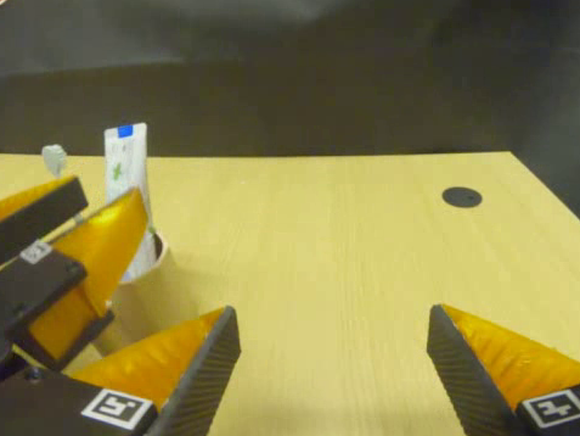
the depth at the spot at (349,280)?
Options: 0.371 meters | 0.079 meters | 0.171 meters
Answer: 0.371 meters
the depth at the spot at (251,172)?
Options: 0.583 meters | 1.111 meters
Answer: 0.583 meters
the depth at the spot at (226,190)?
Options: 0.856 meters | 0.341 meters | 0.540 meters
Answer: 0.540 meters
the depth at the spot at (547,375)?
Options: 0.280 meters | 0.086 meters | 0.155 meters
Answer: 0.086 meters
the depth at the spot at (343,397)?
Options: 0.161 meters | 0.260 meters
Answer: 0.260 meters
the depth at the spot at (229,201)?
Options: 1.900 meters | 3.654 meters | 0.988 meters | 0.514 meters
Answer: 0.514 meters
